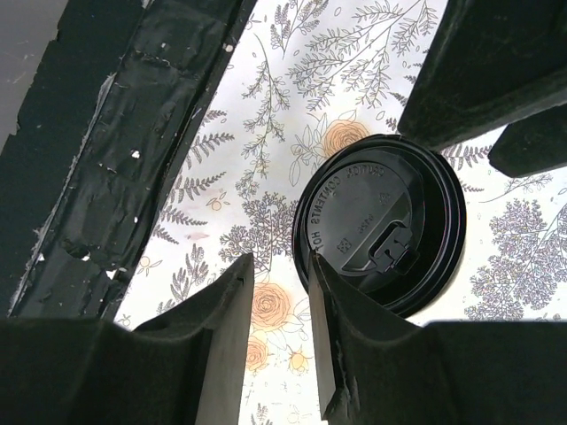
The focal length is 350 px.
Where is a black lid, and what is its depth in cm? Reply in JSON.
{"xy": [381, 212], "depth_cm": 17.2}
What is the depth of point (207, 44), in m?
0.279
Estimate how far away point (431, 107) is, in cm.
8.3
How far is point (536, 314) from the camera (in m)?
0.294
